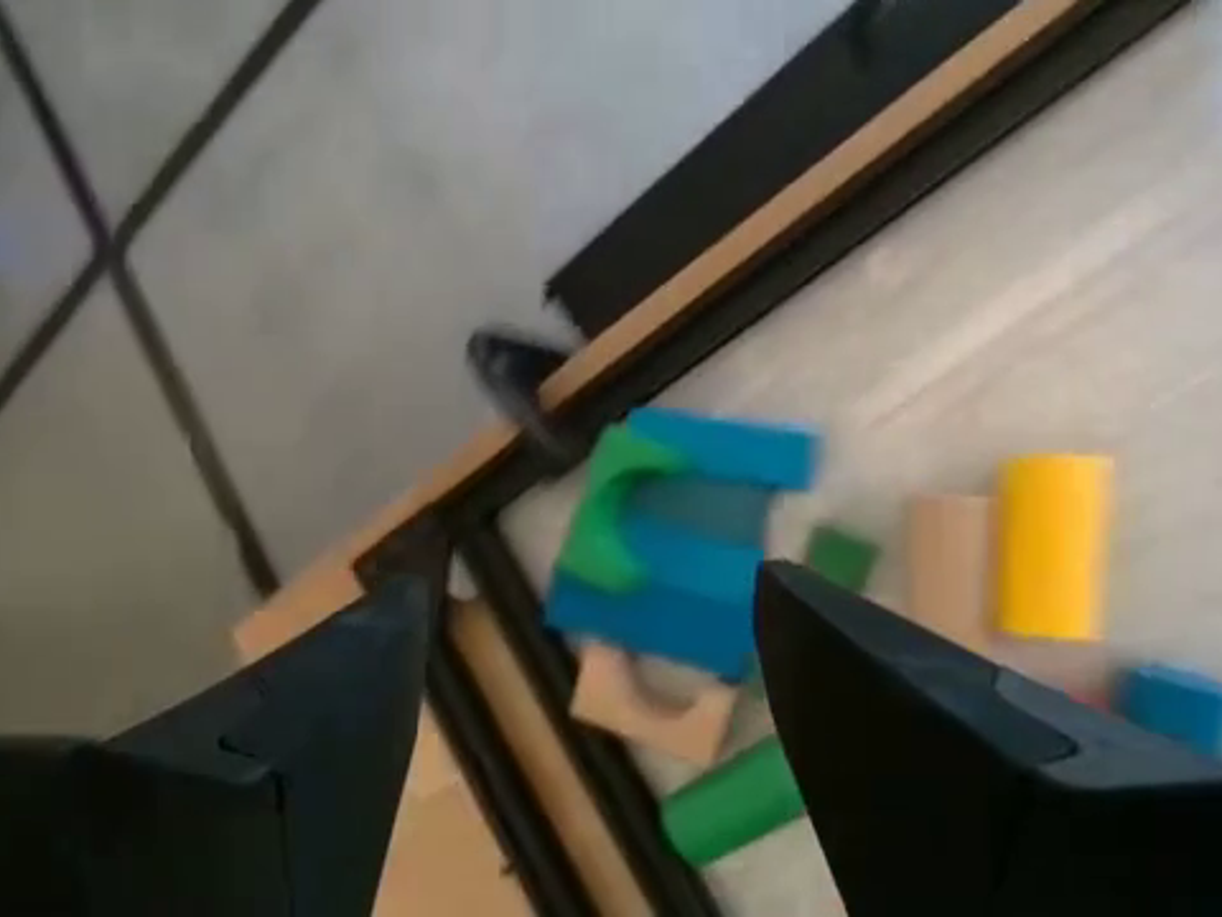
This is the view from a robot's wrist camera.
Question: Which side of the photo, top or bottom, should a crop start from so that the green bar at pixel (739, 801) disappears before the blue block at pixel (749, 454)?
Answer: Bottom.

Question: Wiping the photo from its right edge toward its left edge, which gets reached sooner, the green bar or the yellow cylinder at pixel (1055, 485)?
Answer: The yellow cylinder.

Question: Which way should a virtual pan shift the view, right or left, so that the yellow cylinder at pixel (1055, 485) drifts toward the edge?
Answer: Left.

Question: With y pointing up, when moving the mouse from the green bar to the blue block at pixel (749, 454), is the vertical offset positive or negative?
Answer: Positive.

